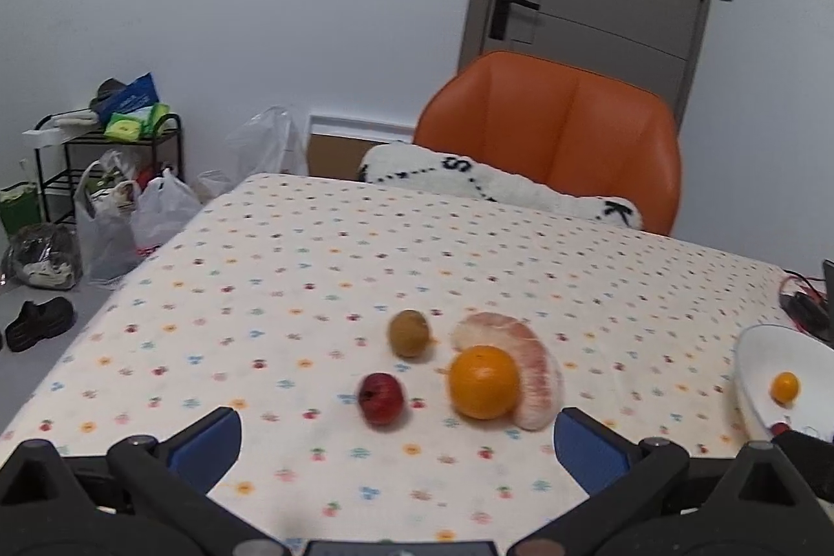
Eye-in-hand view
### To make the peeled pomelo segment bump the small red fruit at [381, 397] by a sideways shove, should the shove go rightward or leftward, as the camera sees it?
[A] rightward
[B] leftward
[B]

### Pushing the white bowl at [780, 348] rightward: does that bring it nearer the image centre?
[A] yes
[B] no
[B]

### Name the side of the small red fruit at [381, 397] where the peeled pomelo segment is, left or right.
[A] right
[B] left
[A]

